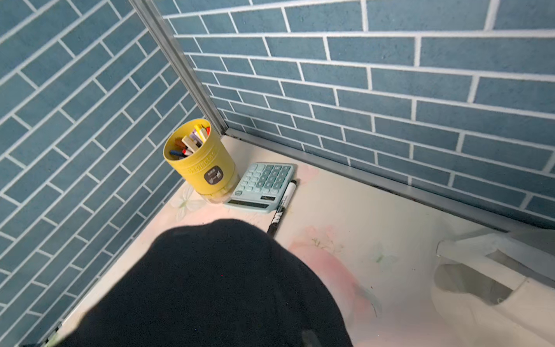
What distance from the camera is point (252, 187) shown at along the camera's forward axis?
0.59 meters

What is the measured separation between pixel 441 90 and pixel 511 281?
213mm

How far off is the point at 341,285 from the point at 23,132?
2.200 feet

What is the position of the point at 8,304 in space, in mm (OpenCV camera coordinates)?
(-619, 279, 546)

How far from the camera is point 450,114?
0.36m

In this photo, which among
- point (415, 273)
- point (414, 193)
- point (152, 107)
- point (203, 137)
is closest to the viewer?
point (415, 273)

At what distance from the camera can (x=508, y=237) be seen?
1.248 feet

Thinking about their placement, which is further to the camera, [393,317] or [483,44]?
[393,317]

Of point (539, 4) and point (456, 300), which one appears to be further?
point (456, 300)

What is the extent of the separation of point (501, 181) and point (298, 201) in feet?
1.06

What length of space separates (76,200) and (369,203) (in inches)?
26.17

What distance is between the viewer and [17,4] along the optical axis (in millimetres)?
460

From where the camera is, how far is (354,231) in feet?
1.58

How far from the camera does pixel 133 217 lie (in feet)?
2.35

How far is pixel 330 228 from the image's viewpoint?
501 mm

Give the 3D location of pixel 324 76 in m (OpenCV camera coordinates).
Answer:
(0.075, -0.146, 0.447)

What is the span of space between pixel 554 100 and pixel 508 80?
4.4 cm

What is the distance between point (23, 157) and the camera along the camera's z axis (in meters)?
0.51

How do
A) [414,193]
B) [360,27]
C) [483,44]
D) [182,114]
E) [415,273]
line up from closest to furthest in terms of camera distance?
[483,44]
[360,27]
[415,273]
[414,193]
[182,114]

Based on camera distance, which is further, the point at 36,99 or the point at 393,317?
the point at 36,99

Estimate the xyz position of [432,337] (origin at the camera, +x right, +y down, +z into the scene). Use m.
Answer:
(0.209, 0.208, 0.355)

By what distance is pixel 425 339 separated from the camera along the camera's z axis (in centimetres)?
35.6

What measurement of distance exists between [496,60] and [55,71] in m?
0.72
